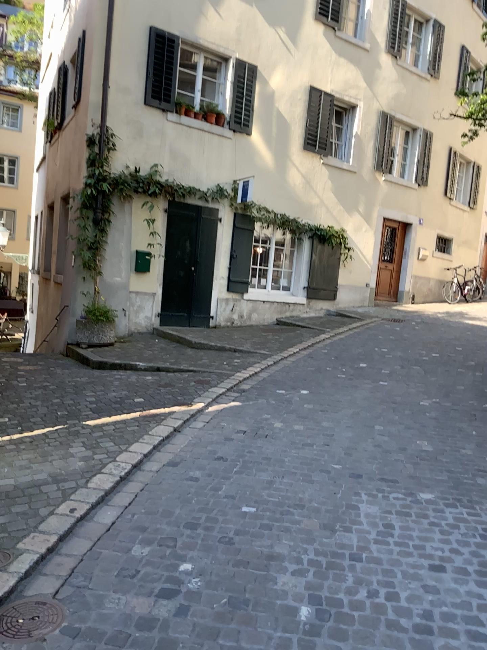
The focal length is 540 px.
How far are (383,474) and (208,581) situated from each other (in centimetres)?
181

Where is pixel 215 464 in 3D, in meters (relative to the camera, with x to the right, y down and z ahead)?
(-0.21, 1.04, 3.94)

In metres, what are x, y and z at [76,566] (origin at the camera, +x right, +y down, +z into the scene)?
(-0.81, 1.17, 2.58)

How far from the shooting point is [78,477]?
11.6ft

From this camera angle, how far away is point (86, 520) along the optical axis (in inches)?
119

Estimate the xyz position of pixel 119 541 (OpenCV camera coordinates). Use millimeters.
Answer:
(-662, 1149, 2828)

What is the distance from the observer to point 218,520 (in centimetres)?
311

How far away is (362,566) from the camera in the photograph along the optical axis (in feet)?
8.86

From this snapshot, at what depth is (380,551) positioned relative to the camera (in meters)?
2.85

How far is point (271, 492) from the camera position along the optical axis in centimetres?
351

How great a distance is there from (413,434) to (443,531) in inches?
69.9

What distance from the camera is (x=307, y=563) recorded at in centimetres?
270

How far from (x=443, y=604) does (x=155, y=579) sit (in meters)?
1.33

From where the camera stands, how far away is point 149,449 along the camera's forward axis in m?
4.14

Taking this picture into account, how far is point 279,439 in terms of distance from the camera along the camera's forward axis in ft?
14.9
